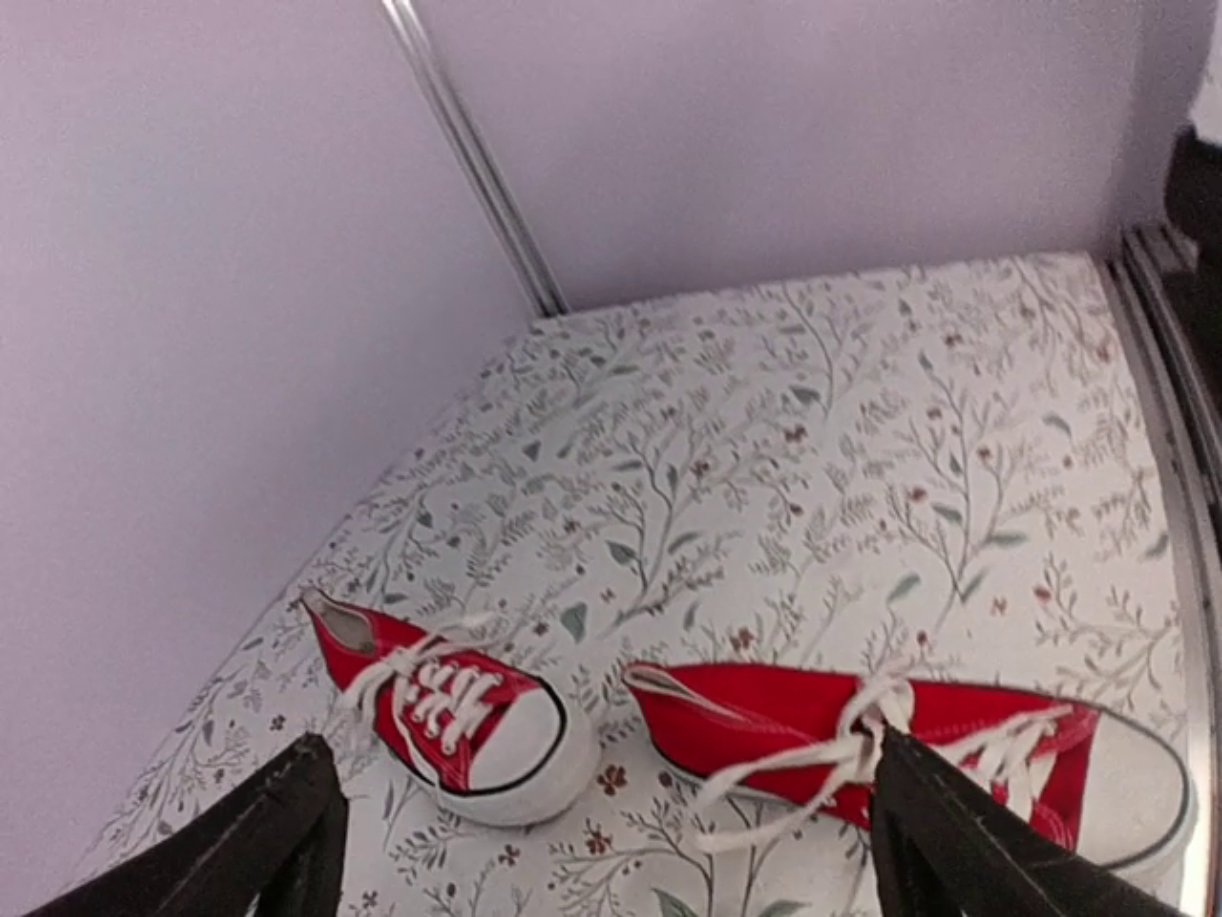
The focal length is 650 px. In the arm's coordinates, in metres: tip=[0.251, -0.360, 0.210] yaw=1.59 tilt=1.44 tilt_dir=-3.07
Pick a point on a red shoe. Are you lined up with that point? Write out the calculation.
Red shoe: pixel (503, 749)
Spot straight below the gripper: below the picture
Offset right in the picture ≈ -0.118 m
Offset up in the picture ≈ 0.114 m
Picture right, in the arm's axes = (cos(yaw), sin(yaw)) = (cos(1.59), sin(1.59)) = (-0.019, 1.000)
Picture up, in the arm's axes = (-sin(yaw), cos(yaw)) = (-1.000, -0.019)
Move = offset right × picture right + offset up × picture up = -0.118 × (-0.019, 1.000) + 0.114 × (-1.000, -0.019) = (-0.112, -0.120) m
New position = tip + move = (0.251, -0.360) + (-0.112, -0.120) = (0.139, -0.480) m
Distance to move = √((-0.112)² + (-0.120)²) = 0.164 m
Lined up (within 0.02 m)? 0.164 ≥ 0.02, so no
